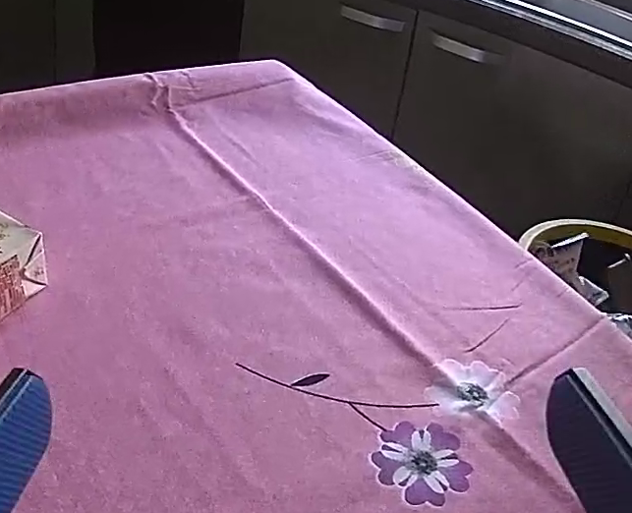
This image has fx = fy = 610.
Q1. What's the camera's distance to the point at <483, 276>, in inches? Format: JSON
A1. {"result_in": 15.5}

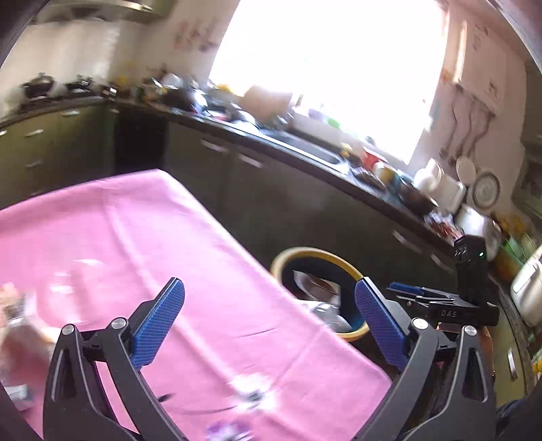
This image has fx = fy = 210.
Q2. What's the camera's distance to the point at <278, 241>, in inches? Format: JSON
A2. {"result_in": 31.5}

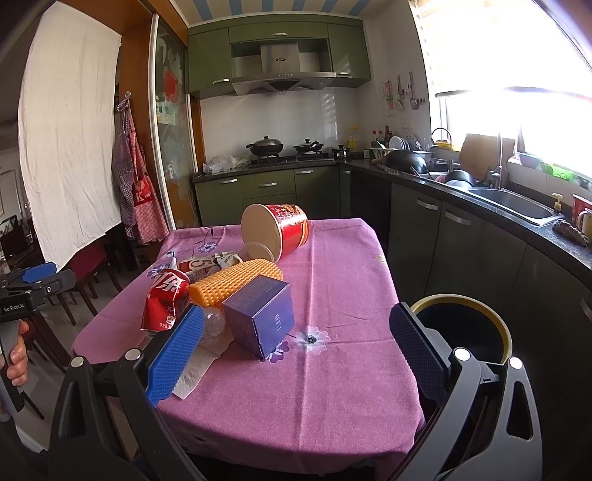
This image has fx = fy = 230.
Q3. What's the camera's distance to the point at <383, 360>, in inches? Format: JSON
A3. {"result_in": 10.2}

